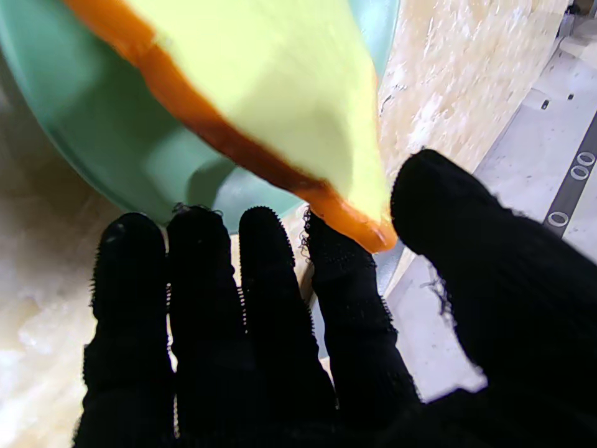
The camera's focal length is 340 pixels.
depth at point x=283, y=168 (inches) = 3
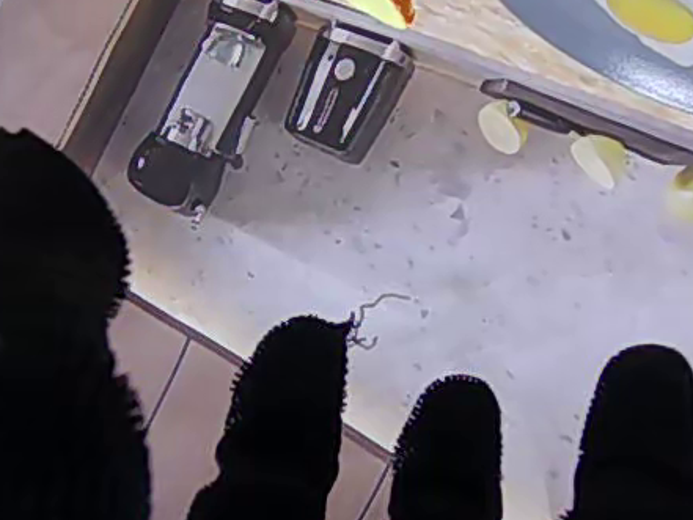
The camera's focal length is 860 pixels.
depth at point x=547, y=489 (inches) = 25
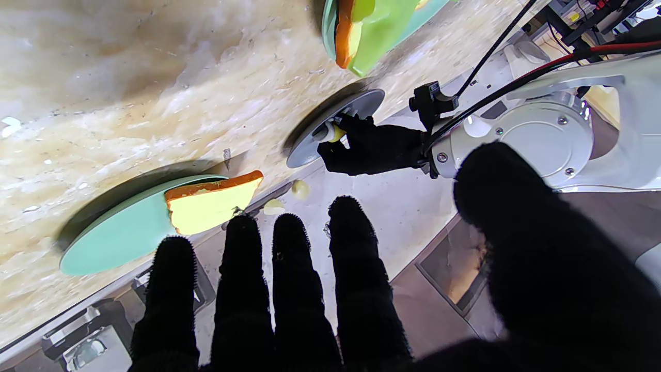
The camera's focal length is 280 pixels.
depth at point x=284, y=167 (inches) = 20
